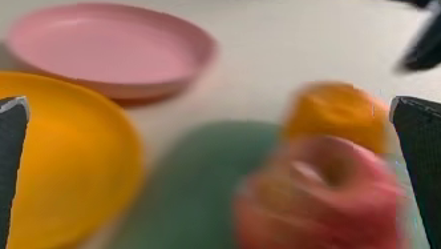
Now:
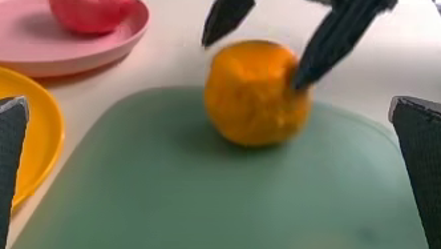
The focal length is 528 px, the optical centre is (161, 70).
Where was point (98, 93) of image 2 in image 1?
[172, 119]
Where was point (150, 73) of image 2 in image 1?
[220, 105]
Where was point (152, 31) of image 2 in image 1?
[219, 64]
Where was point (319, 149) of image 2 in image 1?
hidden
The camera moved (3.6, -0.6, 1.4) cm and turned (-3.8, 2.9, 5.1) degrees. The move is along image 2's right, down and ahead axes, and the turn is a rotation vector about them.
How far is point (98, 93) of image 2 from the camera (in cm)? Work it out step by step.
Same point in image 1: (172, 119)
Lens distortion: small
Without the rotation = (172, 119) rotated by (3.8, -2.9, -5.1) degrees = (148, 84)
Disparity in x = 148 − 98 = 50 px
Pixels from centre = 148 − 161 = -13 px
Depth = (focal length × move right − pixels from centre × move ahead) / disparity = (528 × 3.6 − (-13) × 1.4) / 50 = (1900.8 − (-18.2)) / 50 = 1919 / 50 = 38.4 cm
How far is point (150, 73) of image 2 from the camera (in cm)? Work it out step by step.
Same point in image 1: (220, 105)
Lens distortion: small
Without the rotation = (220, 105) rotated by (3.8, -2.9, -5.1) degrees = (194, 66)
Disparity in x = 194 − 150 = 44 px
Pixels from centre = 194 − 161 = 33 px
Depth = (focal length × move right − pixels from centre × move ahead) / disparity = (528 × 3.6 − 33 × 1.4) / 44 = (1900.8 − 46.2) / 44 = 1854.6 / 44 = 42.1 cm
